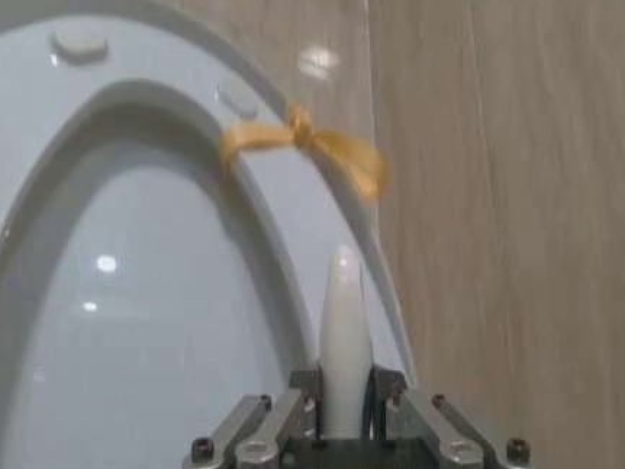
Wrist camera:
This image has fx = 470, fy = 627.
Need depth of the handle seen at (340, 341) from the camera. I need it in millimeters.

I'd say 186 millimeters.

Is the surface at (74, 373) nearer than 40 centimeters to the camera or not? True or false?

True.

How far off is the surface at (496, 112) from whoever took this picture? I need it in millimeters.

The surface at (496, 112) sits about 751 millimeters away.

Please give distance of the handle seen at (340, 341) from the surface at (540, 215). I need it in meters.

Somewhere around 0.568 meters.

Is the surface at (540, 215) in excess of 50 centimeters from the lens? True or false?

True.

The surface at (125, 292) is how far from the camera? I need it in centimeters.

Somewhere near 34.6 centimeters.

